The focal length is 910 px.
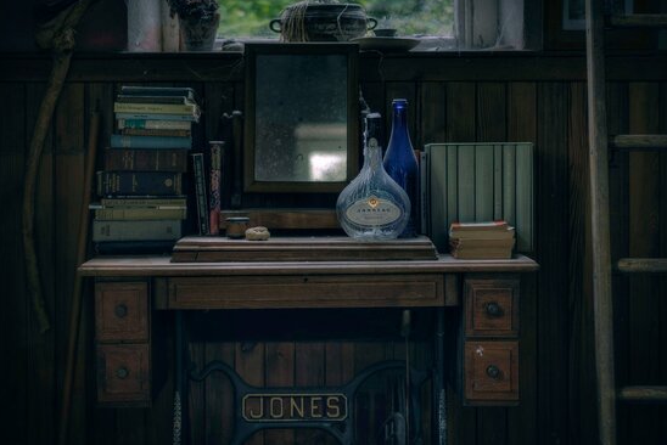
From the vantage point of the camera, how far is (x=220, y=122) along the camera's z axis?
2.82 m

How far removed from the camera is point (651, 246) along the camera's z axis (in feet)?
9.35

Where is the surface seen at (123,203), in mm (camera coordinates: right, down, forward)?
(-596, -54, 2586)

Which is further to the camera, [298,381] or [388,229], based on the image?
[298,381]

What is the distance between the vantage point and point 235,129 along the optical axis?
9.17 ft

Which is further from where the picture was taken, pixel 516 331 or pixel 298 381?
pixel 298 381

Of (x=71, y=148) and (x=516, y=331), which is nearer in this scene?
(x=516, y=331)

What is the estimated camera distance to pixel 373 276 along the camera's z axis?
7.53 ft

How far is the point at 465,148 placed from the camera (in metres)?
2.62

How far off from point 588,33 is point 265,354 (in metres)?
1.38

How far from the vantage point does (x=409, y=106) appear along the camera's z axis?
2821 mm

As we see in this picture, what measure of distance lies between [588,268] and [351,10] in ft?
3.61

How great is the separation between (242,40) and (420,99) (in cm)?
65

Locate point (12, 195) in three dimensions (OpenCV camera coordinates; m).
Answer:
(-1.00, -0.09, 2.84)

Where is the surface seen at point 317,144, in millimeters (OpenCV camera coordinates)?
(-50, -240, 2776)

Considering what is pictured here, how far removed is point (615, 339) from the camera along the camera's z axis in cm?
288

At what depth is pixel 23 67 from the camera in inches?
110

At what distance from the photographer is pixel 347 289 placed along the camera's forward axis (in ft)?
7.50

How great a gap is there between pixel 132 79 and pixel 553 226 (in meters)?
1.39

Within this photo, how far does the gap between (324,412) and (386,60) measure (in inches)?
42.7

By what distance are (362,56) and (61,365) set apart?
1352 millimetres
